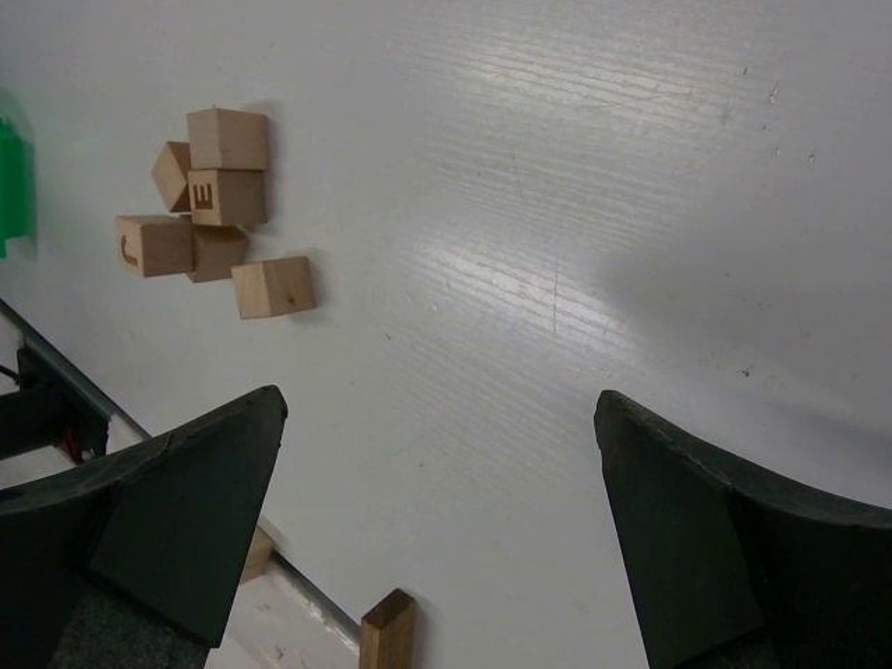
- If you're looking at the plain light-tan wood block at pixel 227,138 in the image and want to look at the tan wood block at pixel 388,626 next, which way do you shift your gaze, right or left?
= right
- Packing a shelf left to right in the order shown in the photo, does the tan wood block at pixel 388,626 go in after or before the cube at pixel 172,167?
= after
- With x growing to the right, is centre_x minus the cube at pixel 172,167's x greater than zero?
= yes
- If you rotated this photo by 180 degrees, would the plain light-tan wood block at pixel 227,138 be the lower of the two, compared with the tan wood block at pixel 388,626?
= yes
